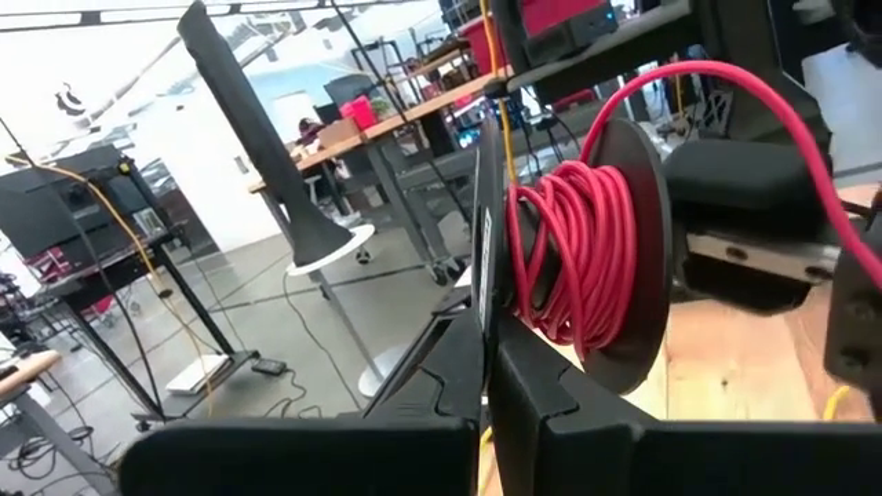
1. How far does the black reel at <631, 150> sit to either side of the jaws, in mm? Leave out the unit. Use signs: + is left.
-39
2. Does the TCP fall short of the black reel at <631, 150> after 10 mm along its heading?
yes
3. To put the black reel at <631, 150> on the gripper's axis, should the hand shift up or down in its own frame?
up
